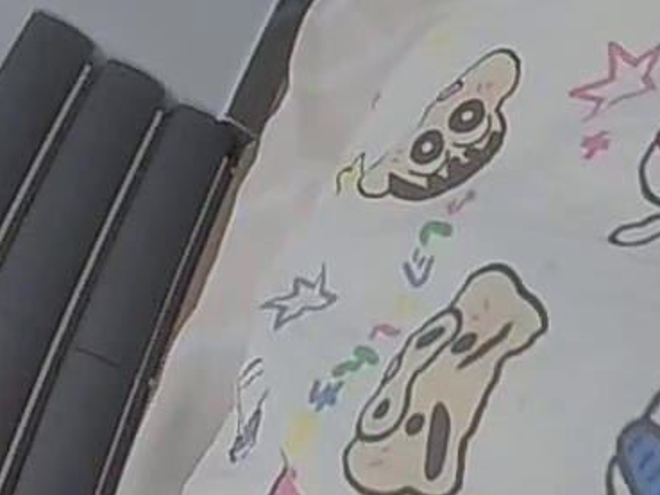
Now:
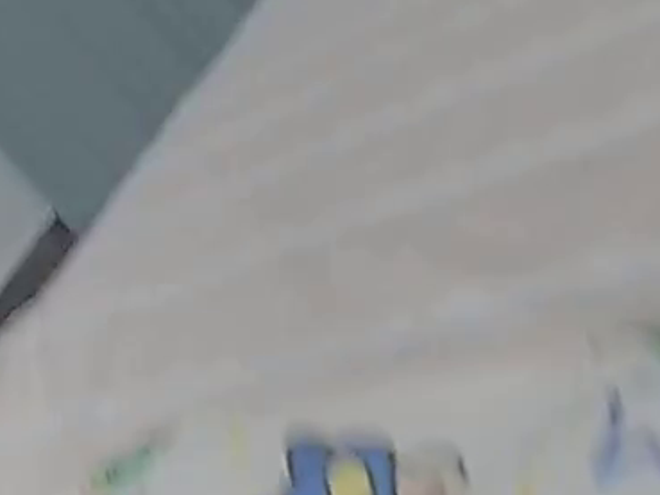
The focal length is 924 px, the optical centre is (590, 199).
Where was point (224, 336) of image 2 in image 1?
out of view
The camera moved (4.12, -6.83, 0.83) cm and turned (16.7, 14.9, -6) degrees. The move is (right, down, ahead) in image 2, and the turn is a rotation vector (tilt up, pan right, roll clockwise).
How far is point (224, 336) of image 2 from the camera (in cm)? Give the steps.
Match in image 1: out of view, so can't triangulate
Estimated depth: about 36.7 cm
